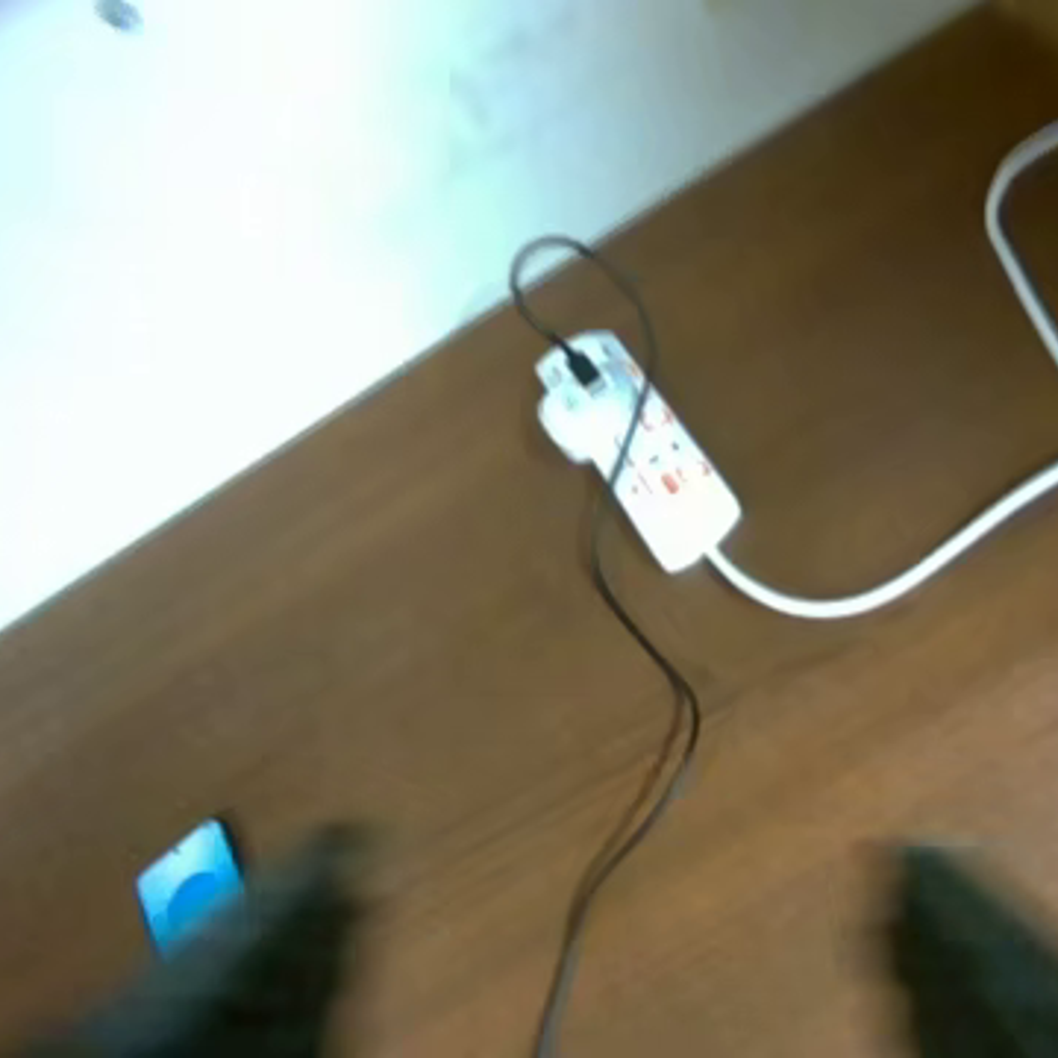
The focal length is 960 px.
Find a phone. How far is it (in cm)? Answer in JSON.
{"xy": [189, 883], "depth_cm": 63.8}
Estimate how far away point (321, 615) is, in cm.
71.8
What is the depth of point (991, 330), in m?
0.653
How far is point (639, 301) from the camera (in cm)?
76.6
